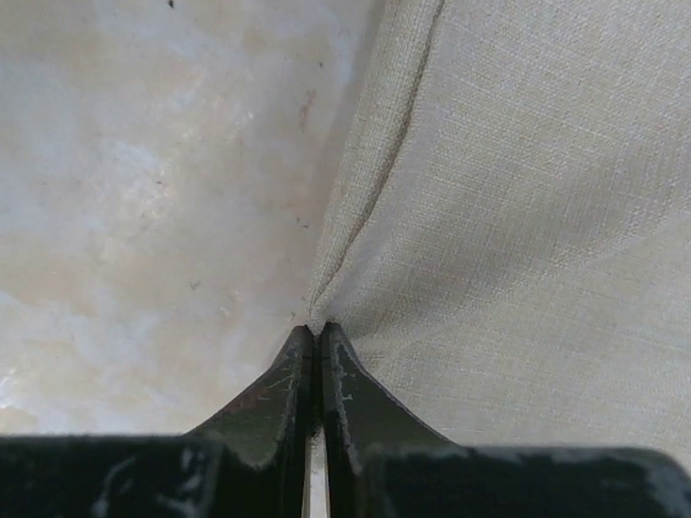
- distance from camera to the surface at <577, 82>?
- I'd say 14.8 cm.
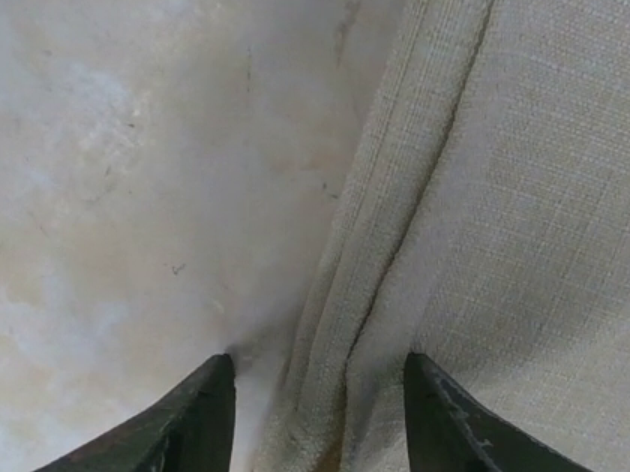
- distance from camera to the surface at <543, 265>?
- I'd say 13.9 cm.
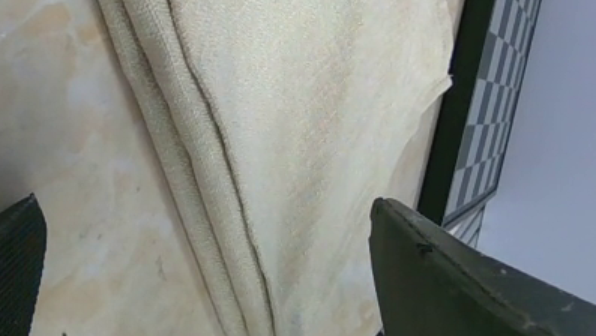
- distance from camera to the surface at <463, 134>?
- I'd say 50.0 cm.
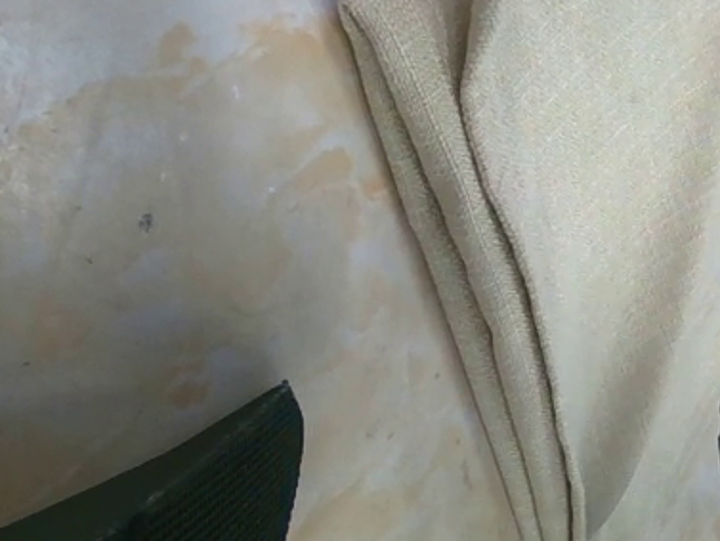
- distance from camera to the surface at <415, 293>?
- I'd say 17.8 cm.
